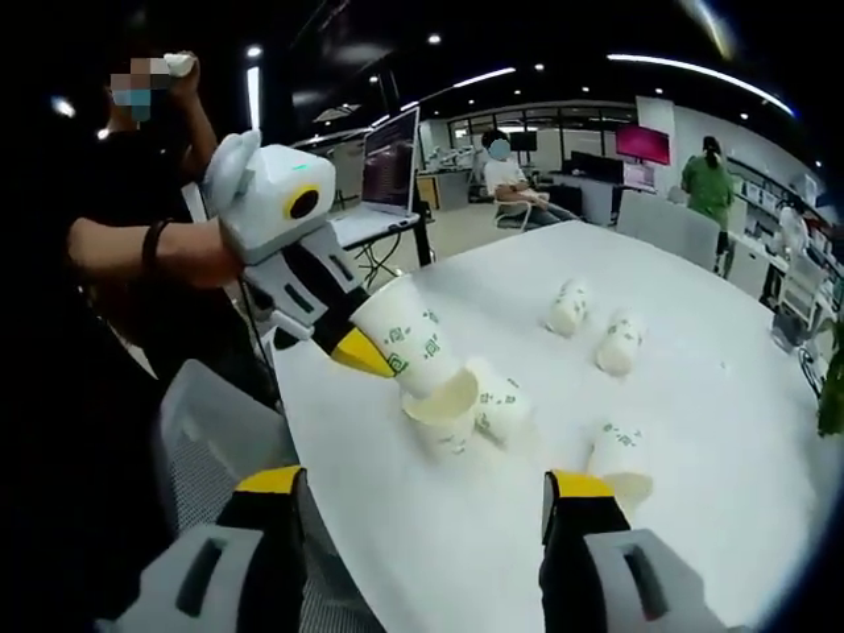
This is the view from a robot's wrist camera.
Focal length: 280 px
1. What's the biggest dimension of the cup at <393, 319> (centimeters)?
8 cm.
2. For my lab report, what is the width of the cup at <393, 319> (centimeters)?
5 cm.
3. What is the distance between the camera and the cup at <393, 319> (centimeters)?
19 cm.
